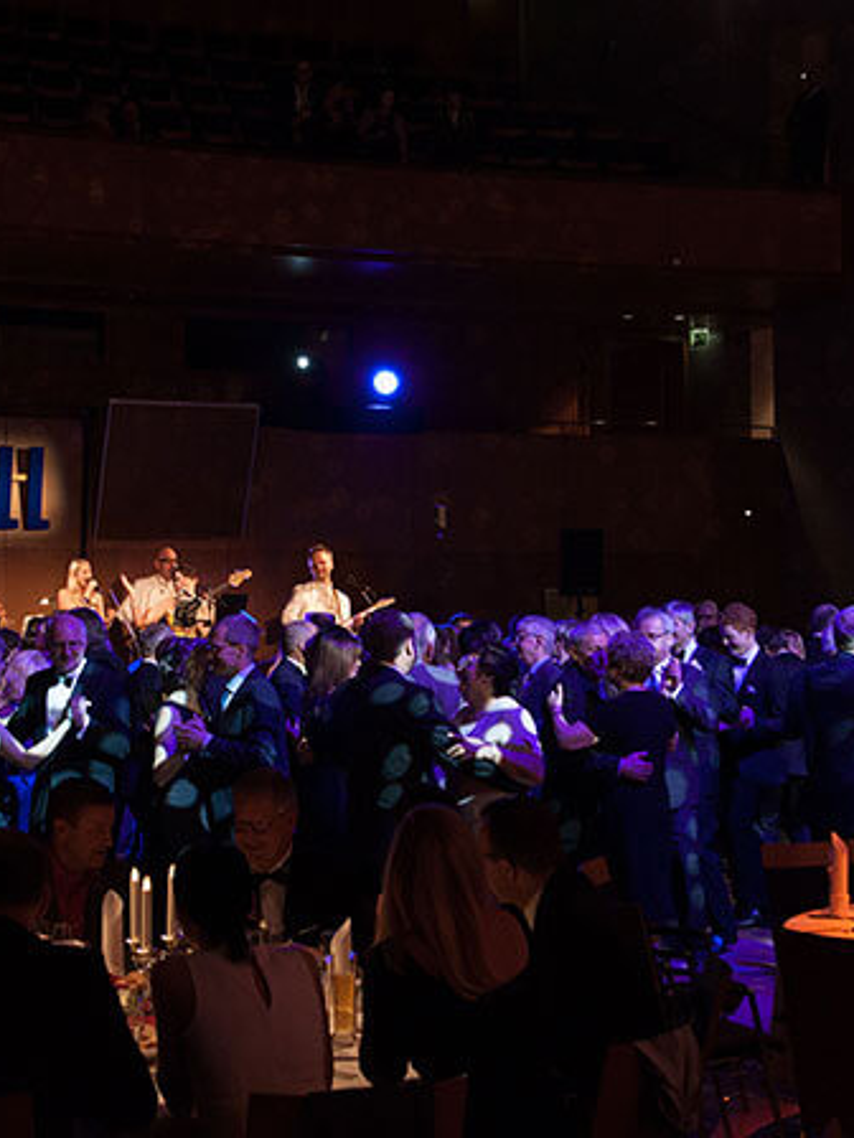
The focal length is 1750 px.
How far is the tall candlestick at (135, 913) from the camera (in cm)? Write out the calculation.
Endpoints: (135, 867), (135, 946)
Physical span ≈ 19.9 cm
Span in pixels = 946 − 867 = 79 px
Distance = focal length × physical span / span in pixels = 1750 × 19.9 / 79 = 440.8 cm
